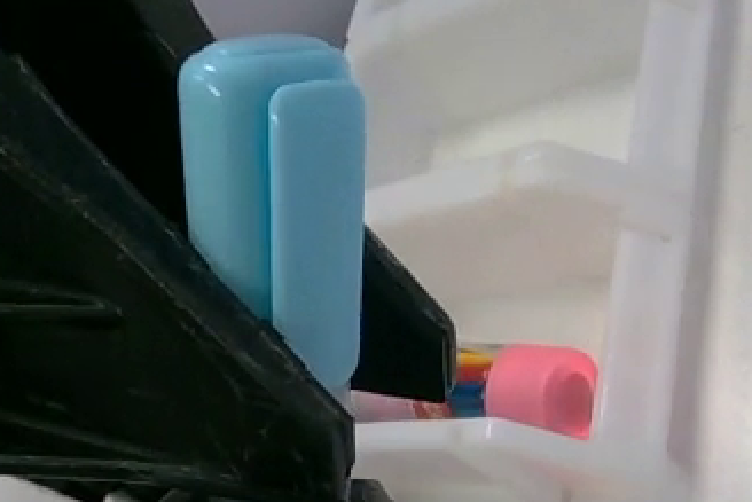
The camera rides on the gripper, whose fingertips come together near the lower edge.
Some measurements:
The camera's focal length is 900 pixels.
The blue pen is located 2.7 inches from the end effector's fingertips.
